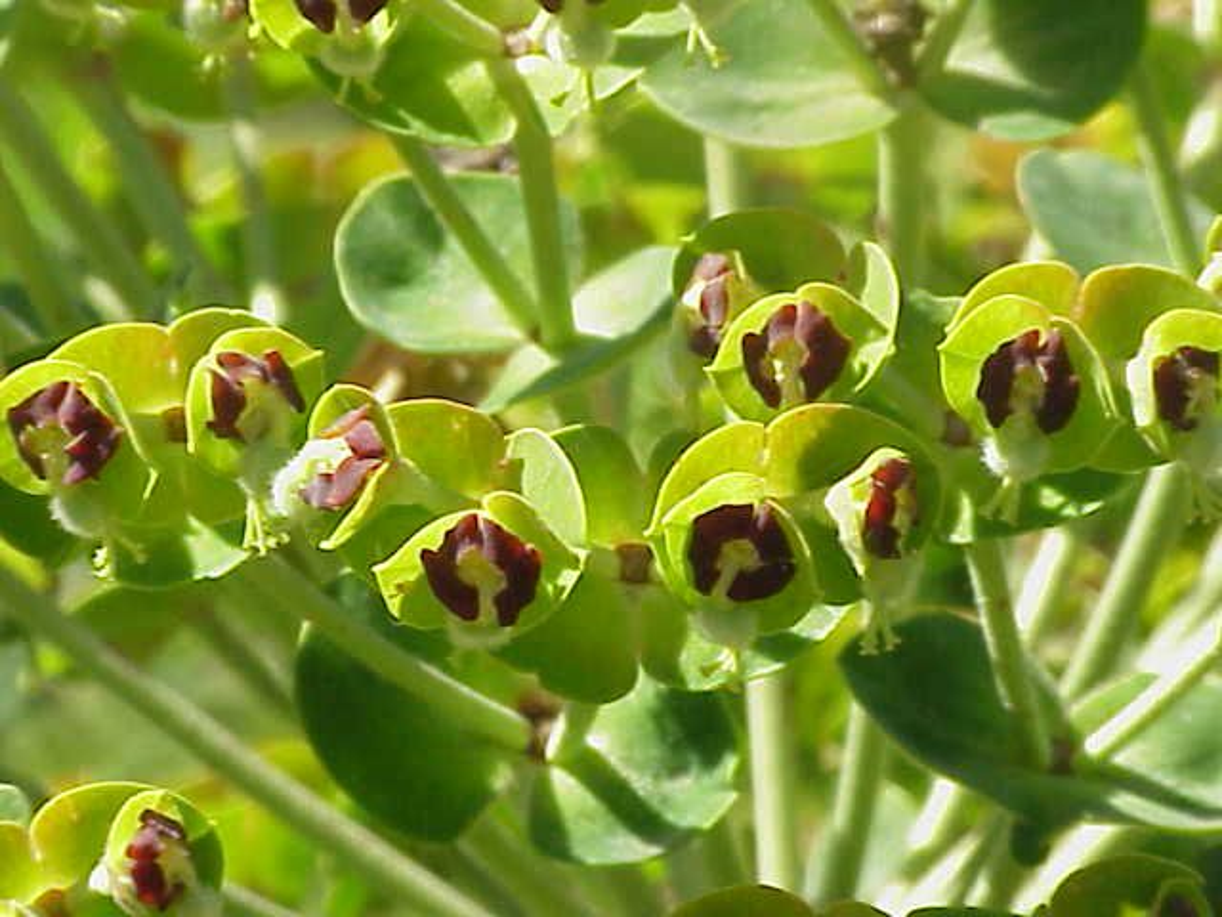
Estimate the true distance between the cup-shaped bract at pixel (1028,388) and the green leaf at pixel (392,740). Tell me briefly.
Answer:
Somewhere around 5 cm.
How long is the green stem at pixel (386,656) physically? Tell me briefly.
Answer:
2 cm, roughly.
Where along the depth axis is the green leaf at pixel (392,740), counting from the camera? Answer in a sentence.
Answer:
The green leaf at pixel (392,740) sits about 23 cm away.
